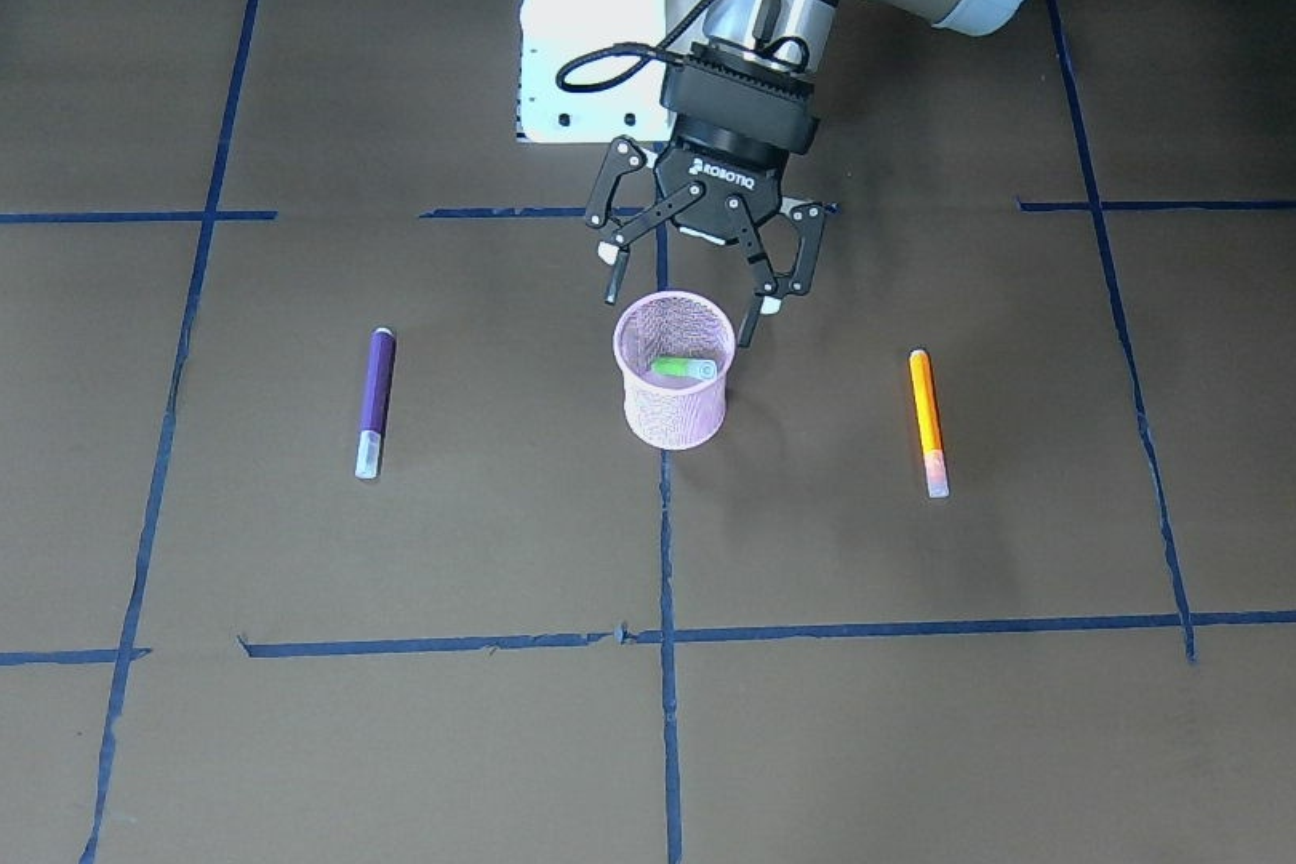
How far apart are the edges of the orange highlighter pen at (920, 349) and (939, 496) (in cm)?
13.3
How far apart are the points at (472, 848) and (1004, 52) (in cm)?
88.3
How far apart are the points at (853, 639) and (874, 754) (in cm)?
8.8
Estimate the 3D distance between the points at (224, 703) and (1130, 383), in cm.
76.6
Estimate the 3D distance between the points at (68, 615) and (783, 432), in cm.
56.0
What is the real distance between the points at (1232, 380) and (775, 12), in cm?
54.7
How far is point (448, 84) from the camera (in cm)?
105.2
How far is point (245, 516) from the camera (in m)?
0.859
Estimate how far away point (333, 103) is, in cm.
102.5
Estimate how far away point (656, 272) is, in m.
0.967
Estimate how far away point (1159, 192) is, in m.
1.029
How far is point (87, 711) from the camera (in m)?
0.794
